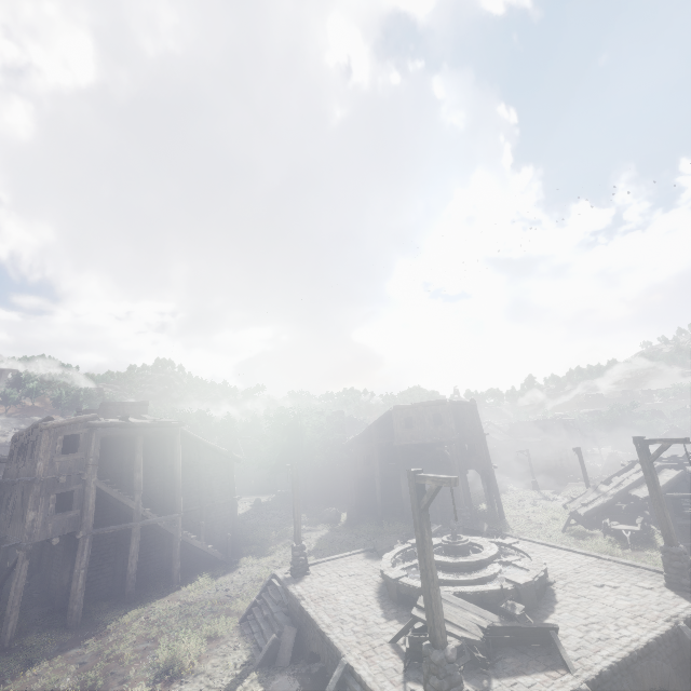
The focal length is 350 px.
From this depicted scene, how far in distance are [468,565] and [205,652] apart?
1034cm

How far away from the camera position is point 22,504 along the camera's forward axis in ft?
56.6

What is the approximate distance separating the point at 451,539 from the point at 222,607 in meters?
11.5

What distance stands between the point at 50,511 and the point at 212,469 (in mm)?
9904

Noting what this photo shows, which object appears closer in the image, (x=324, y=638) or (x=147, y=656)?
(x=324, y=638)

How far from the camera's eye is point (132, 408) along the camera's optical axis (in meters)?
34.9

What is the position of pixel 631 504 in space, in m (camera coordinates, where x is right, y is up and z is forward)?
(19.64, -10.95, 23.77)

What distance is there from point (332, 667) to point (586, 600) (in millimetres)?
8299

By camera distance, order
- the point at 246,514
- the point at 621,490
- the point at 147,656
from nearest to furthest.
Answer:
the point at 147,656 → the point at 621,490 → the point at 246,514

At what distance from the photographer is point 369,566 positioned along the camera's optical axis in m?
15.9

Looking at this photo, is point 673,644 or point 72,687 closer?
point 673,644

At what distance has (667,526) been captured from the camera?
11.7 metres

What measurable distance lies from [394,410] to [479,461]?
8.08 metres

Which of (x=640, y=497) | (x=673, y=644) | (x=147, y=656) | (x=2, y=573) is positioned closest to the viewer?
(x=673, y=644)

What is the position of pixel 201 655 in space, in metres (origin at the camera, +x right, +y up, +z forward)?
(-5.34, -11.50, 12.80)

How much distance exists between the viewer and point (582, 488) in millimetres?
38250

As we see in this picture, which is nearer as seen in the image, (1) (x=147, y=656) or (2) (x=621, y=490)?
(1) (x=147, y=656)

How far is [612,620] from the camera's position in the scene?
391 inches

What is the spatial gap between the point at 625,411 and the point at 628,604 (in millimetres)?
73667

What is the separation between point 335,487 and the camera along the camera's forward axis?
45188 mm

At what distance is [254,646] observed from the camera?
13.0 m

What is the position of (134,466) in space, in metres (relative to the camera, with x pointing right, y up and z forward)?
(-12.26, -7.05, 20.06)

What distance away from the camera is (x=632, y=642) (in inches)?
342
